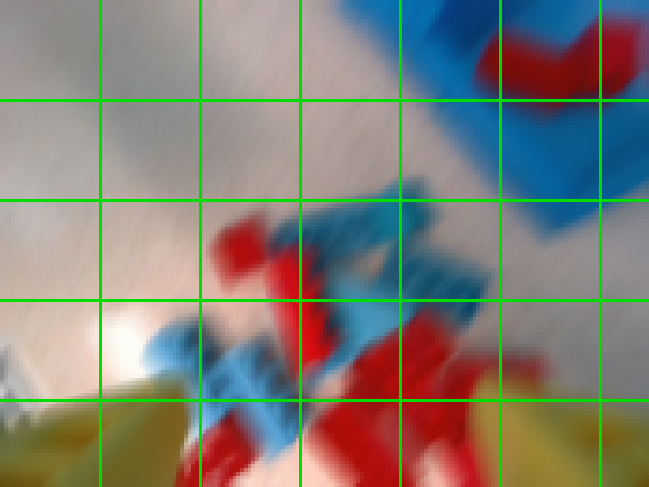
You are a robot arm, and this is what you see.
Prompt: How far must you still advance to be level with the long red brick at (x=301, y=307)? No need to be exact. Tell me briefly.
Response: 11 cm along the approach axis.

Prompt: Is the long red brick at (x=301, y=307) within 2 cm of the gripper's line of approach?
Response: Nope

